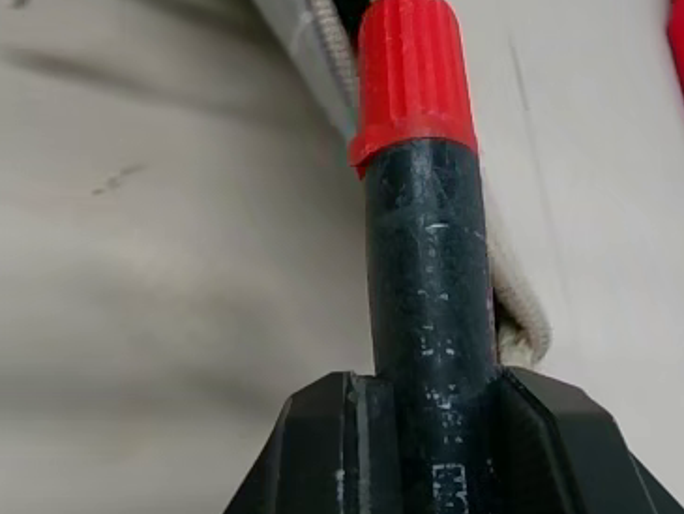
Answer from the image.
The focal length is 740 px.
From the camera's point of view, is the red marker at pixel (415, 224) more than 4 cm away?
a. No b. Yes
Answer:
b. Yes
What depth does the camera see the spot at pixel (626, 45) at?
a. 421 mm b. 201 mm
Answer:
a. 421 mm
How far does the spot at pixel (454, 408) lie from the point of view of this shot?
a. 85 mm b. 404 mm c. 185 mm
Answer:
a. 85 mm
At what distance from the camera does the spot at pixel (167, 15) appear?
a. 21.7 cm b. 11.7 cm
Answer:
a. 21.7 cm
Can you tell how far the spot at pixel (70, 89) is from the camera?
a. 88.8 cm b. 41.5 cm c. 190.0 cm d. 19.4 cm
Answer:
d. 19.4 cm
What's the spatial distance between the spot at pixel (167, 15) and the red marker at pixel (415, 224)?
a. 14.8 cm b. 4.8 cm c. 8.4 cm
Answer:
a. 14.8 cm
